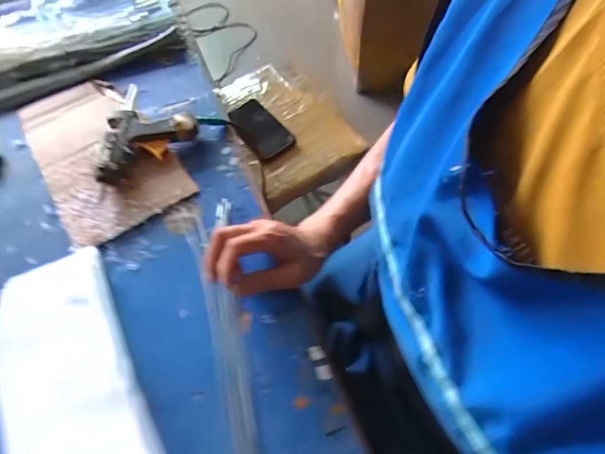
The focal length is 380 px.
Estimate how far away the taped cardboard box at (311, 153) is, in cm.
82.8
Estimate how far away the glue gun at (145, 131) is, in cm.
48.6
